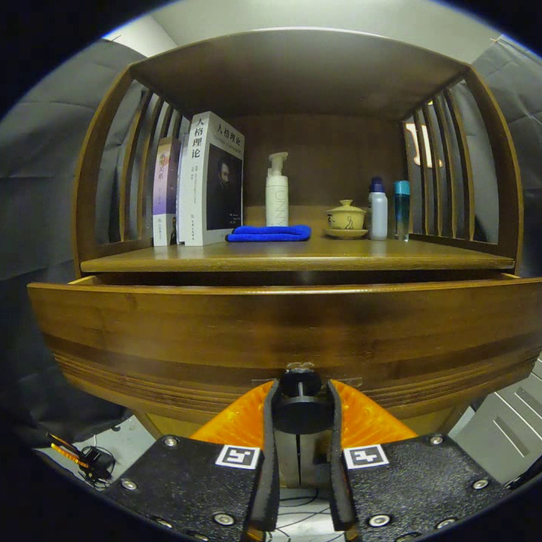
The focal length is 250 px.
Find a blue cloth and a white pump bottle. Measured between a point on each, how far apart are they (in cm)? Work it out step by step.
Blue cloth: pixel (247, 234), depth ≈ 40.7 cm
White pump bottle: pixel (277, 181), depth ≈ 42.3 cm
Difference in the image plane ≈ 13.0 cm
Depth difference = 42.3 − 40.7 = 1.6 cm
Straight-line distance = √(difference in the image plane² + depth difference²) = √(13.0² + 1.6²) = 13.1 cm
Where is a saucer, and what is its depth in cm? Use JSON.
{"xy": [347, 234], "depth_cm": 43.7}
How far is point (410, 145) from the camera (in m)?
0.463
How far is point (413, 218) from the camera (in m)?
0.501
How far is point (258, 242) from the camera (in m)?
0.386
